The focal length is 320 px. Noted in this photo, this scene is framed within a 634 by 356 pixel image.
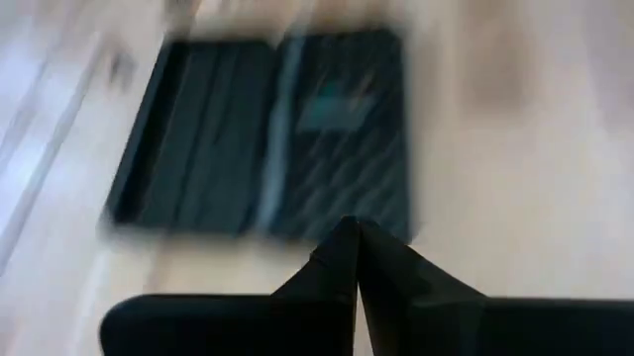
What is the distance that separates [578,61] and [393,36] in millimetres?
122

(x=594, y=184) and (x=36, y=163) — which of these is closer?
(x=594, y=184)

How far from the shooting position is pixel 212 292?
0.608 ft

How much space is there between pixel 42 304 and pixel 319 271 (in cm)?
22.7

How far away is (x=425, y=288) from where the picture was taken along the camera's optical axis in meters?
0.061

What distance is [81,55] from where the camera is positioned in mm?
289

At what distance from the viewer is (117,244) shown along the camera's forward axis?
0.682 feet

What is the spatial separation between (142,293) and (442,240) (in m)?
0.180

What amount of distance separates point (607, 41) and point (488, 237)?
164 millimetres

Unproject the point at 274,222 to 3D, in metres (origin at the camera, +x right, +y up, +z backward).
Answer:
(-0.027, -0.025, -0.195)

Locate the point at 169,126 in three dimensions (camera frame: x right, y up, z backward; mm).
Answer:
(-112, 41, -238)

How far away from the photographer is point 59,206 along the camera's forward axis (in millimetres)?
227

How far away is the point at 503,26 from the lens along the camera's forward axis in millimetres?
229

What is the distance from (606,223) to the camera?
168mm

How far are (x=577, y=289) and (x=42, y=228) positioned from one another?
33.0 cm

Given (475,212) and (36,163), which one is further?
(36,163)

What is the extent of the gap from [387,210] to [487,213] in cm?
5.5

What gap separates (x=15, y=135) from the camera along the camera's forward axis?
26.2 cm

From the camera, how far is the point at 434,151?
19.9cm

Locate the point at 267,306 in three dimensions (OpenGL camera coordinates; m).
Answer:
(-0.006, -0.014, -0.035)
